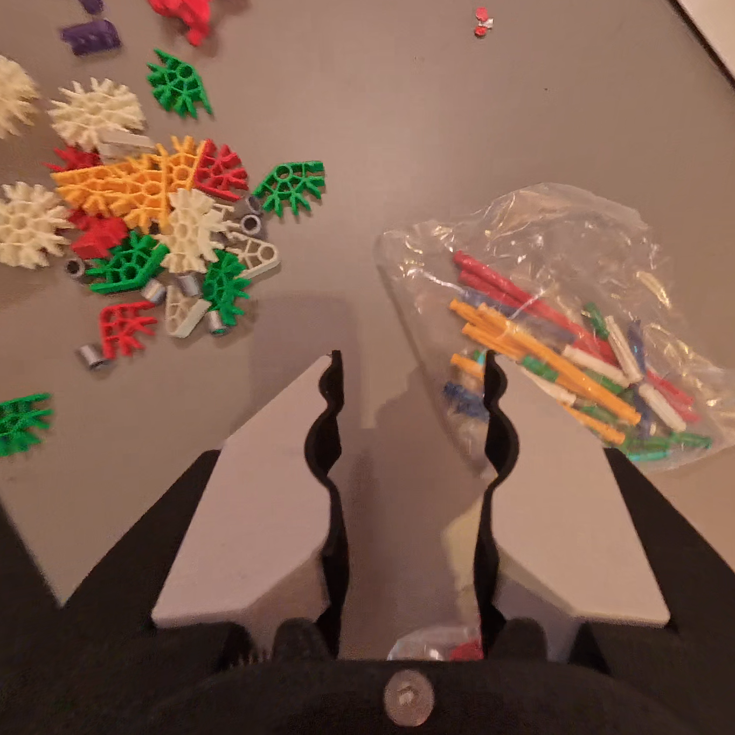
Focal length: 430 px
Input: Tell me the distance from the camera to point (314, 210). Use centimetres.
Output: approx. 22.0 centimetres
Input: Tell me the distance from the camera to point (679, 205). Use centimetres.
Output: approx. 20.4 centimetres
Input: Tell me the distance from the camera to point (91, 328). Use centimetres.
Output: approx. 22.1 centimetres
Input: Tell me the distance from the camera to point (390, 145). Use centimetres.
Output: approx. 22.1 centimetres
Input: Tell me the distance from the camera to point (188, 497). Use centimetres.
Output: approx. 8.2 centimetres
